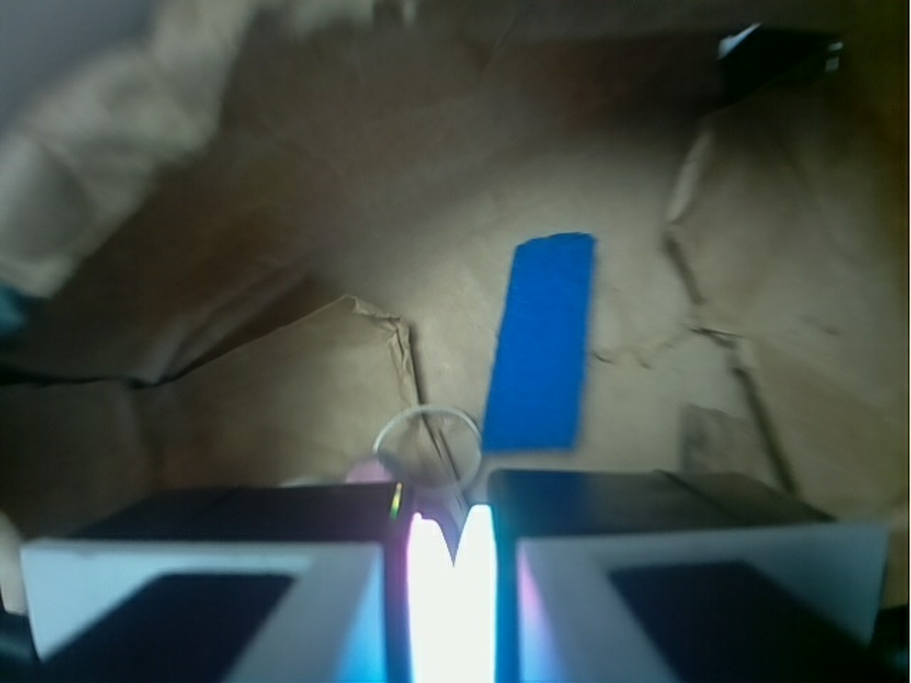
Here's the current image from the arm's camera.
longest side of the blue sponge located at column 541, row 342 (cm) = 7.5
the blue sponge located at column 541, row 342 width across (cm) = 2.9
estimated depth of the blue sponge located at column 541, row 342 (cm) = 15.9
